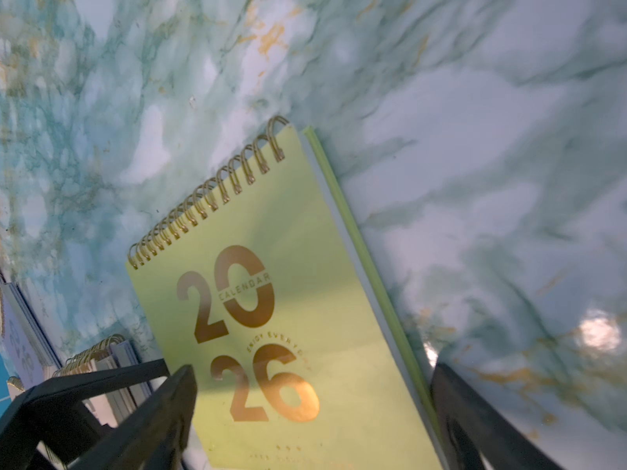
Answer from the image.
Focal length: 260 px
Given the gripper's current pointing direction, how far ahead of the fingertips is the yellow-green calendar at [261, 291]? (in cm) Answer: ~3.3 centimetres
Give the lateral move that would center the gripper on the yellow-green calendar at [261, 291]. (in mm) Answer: left 21 millimetres
